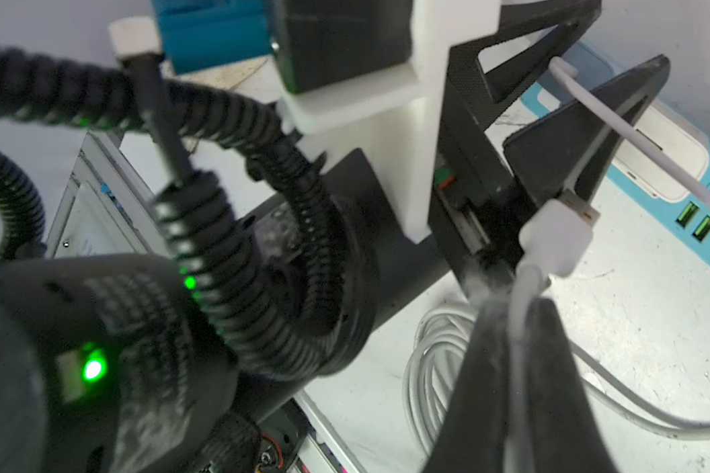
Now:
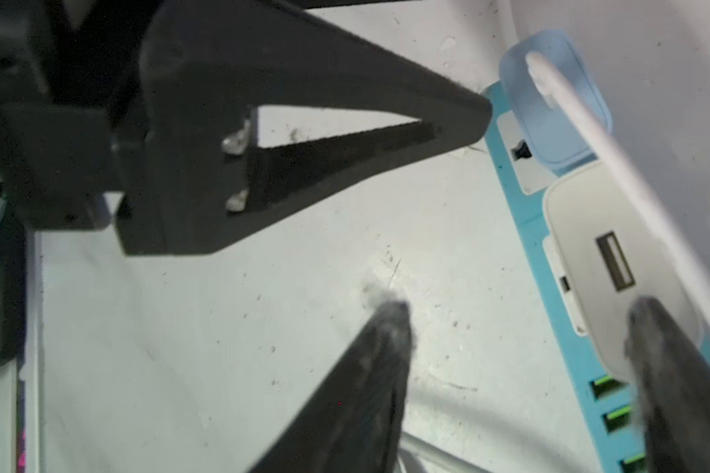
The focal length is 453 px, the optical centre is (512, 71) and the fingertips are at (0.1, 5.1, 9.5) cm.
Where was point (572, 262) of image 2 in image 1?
[627, 161]
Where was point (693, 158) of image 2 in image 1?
[677, 45]
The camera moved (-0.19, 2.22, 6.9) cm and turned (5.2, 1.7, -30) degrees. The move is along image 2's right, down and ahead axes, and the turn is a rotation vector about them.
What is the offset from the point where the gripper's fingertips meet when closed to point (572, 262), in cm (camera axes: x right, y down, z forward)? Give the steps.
Same point in image 1: (627, 161)
Lens distortion: small, but non-square pixels can throw off triangulation
Estimated depth ~ 12.8 cm
Right of the camera ~ 1.7 cm
Down from the camera ~ 5.0 cm
From the fingertips = (right, down, depth) - fingertips = (1.7, 5.0, 12.8) - (0.1, 5.1, 9.5) = (1.6, -0.1, 3.3) cm
Is that point where the fingertips would close? no
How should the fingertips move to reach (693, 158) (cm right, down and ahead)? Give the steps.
Same point in image 1: (677, 45)
Lens distortion: small
Corrected for the turn = (677, 45) rotated by (-5.2, -1.7, 30) degrees = (644, 167)
Disparity in x = 644 - 693 = -49 px
Pixels from centre = 644 - 512 = 132 px
Depth = (focal length * move right - pixels from centre * move ahead) / disparity = (453 * (-0.19) - 132 * 6.9) / (-49) = (-86.07 - 910.8) / (-49) = -996.87 / (-49) = 20.3 cm
Right of the camera ~ 8.1 cm
Down from the camera ~ 3.6 cm
From the fingertips = (right, down, depth) - fingertips = (8.1, 3.6, 20.3) - (0.1, 5.1, 9.5) = (8.0, -1.5, 10.8) cm
Is that point where the fingertips would close? no
